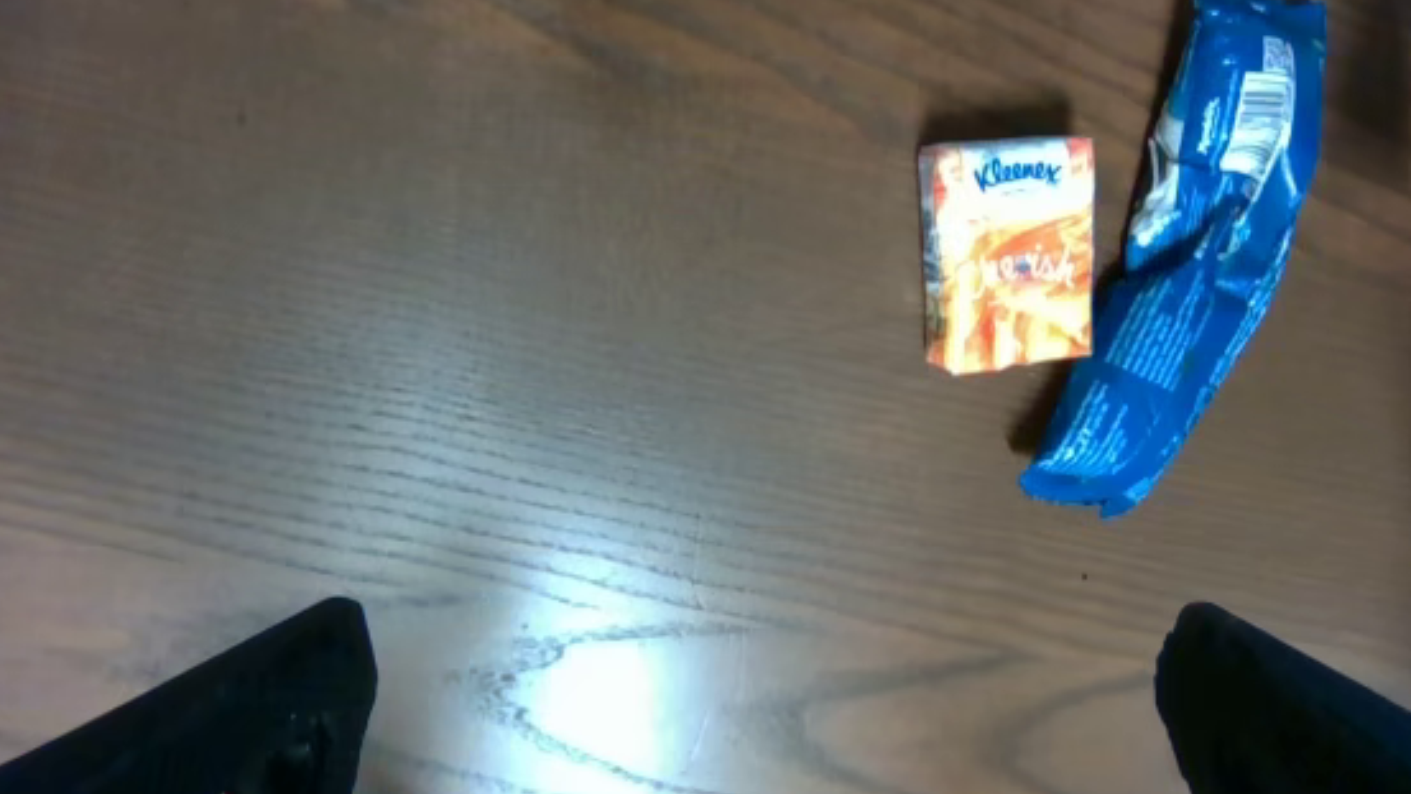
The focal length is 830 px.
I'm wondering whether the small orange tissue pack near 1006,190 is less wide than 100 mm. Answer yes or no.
yes
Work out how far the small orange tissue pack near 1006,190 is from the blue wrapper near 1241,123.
around 86 mm
